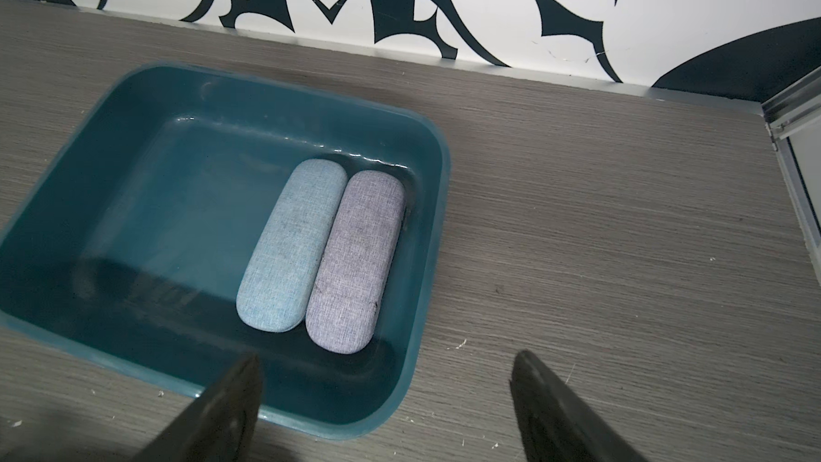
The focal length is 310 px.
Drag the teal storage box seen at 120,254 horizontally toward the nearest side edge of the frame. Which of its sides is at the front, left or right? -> Left.
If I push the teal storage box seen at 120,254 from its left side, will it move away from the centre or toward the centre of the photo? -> Toward the centre.
